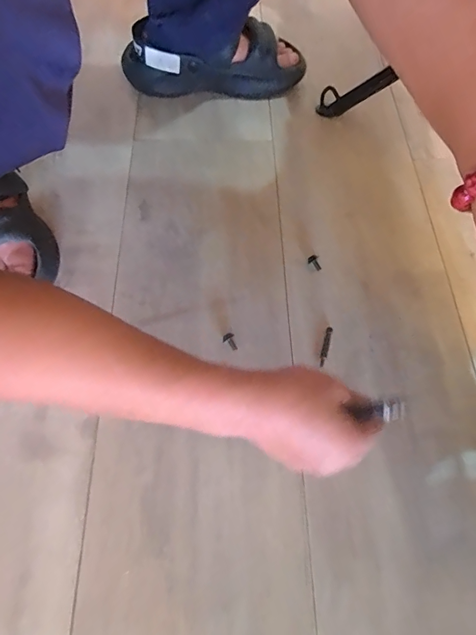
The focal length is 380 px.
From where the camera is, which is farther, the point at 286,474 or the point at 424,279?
the point at 424,279

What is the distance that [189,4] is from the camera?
472 mm

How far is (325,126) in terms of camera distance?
1.861 feet

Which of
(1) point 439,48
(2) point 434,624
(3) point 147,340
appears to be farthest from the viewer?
(2) point 434,624

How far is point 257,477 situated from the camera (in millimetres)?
364

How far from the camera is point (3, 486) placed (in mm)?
350

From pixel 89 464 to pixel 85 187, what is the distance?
0.35m

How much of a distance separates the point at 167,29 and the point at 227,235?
0.28 metres

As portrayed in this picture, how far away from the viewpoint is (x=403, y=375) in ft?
1.34

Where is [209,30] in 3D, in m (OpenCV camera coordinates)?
(-0.037, -0.377, 0.500)

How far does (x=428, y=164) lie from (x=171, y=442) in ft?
1.64

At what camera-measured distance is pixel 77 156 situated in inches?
20.93

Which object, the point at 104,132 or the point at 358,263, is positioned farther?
the point at 104,132

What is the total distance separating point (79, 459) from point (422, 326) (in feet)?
1.27

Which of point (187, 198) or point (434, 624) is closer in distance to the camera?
point (434, 624)

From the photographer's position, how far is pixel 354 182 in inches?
20.36

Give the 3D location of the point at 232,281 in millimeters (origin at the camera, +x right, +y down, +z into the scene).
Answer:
(-7, -42, 448)

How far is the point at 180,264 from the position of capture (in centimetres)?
45.4

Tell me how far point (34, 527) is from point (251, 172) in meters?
0.47

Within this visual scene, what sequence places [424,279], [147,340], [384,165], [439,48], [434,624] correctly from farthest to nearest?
[384,165]
[424,279]
[434,624]
[147,340]
[439,48]

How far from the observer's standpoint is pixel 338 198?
1.664ft

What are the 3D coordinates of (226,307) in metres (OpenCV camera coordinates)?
(-0.013, -0.011, 0.434)

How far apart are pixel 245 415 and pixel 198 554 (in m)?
0.15
